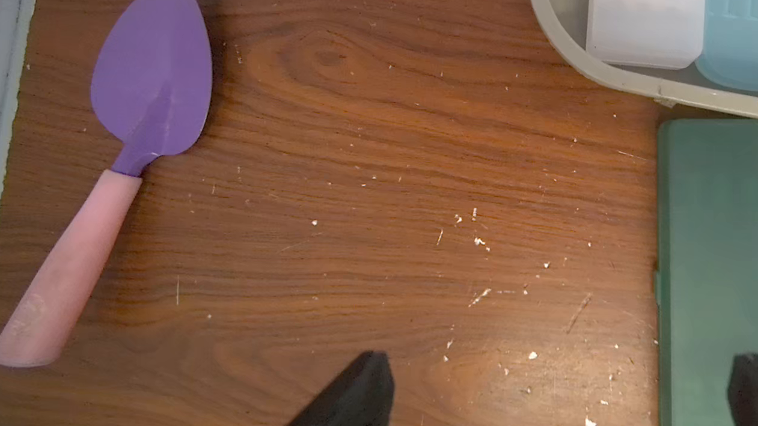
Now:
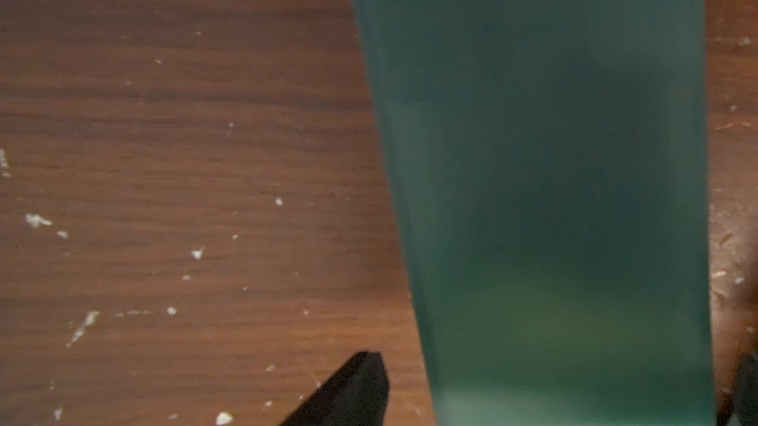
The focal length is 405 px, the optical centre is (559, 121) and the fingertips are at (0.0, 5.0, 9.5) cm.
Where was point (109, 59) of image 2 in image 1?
[535, 176]
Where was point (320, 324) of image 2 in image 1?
[592, 306]
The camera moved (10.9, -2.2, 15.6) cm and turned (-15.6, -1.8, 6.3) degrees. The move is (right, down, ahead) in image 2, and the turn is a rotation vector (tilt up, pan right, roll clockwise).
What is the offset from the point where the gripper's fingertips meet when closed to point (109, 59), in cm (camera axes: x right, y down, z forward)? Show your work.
Same point in image 1: (535, 176)
Lens distortion: small
Without the rotation = (535, 176) rotated by (15.6, 1.8, -6.3) degrees = (548, 67)
Shift in x = 548 - 109 = 439 px
Pixels from centre = 548 - 559 = -11 px
Depth = (focal length * move right - pixels from centre * move ahead) / shift = (405 * 10.9 - (-11) * 15.6) / 439 = (4414.5 - (-171.6)) / 439 = 4586.1 / 439 = 10.4 cm
Right of the camera = (x - centre x) * depth / focal length = (109 - 559) * 10.4 / 405 = -11.6 cm
Down from the camera = (y - centre y) * depth / focal length = (59 - 121) * 10.4 / 405 = -1.6 cm
From the fingertips = (right, down, depth) - fingertips = (-11.6, -1.6, 10.4) - (0.0, 5.0, 9.5) = (-11.6, -6.6, 0.9) cm
Would closing now pinch that exact spot? no
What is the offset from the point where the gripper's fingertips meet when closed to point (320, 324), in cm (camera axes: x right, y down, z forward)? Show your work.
Same point in image 1: (592, 306)
Lens distortion: small
Without the rotation = (592, 306) rotated by (15.6, 1.8, -6.3) degrees = (615, 180)
Shift in x = 615 - 320 = 295 px
Pixels from centre = 615 - 559 = 56 px
Depth = (focal length * move right - pixels from centre * move ahead) / shift = (405 * 10.9 - 56 * 15.6) / 295 = (4414.5 - 873.6) / 295 = 3540.9 / 295 = 12.0 cm
Right of the camera ≈ -7.1 cm
Down from the camera ≈ 5.6 cm
From the fingertips = (right, down, depth) - fingertips = (-7.1, 5.6, 12.0) - (0.0, 5.0, 9.5) = (-7.1, 0.6, 2.5) cm
Would closing now pinch that exact spot? no
